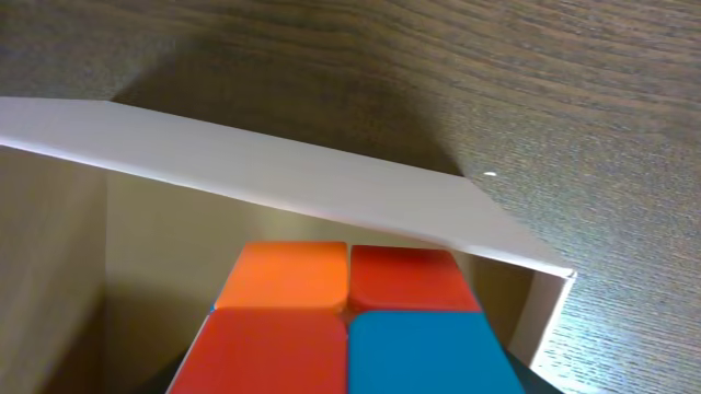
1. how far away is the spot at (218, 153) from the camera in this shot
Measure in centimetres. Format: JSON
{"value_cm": 11.0}
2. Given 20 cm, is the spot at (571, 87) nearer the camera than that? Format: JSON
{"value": true}
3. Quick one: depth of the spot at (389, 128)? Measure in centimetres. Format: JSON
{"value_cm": 17.3}
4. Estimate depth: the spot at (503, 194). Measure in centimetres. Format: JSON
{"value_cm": 17.6}
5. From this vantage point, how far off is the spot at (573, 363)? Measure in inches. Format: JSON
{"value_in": 7.7}
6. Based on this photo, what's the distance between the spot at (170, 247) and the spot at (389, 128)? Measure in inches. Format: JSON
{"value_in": 5.3}
